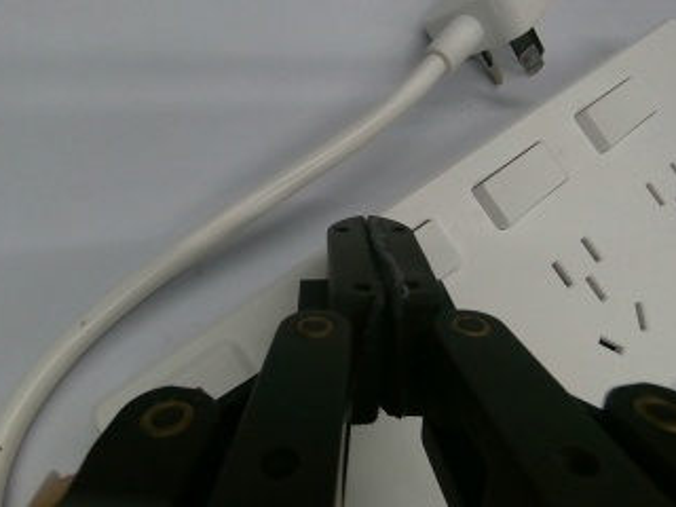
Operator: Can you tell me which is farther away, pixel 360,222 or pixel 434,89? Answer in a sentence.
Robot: Of pixel 360,222 and pixel 434,89, the one with the larger depth is pixel 434,89.
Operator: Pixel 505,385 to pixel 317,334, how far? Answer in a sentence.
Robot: The straight-line distance between pixel 505,385 and pixel 317,334 is 2.8 centimeters.
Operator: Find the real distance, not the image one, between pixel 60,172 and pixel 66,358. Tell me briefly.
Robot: Straight-line distance, pixel 60,172 to pixel 66,358: 5.1 centimeters.
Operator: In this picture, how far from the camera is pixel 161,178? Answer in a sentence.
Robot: The camera's distance to pixel 161,178 comes out to 13.1 centimeters.
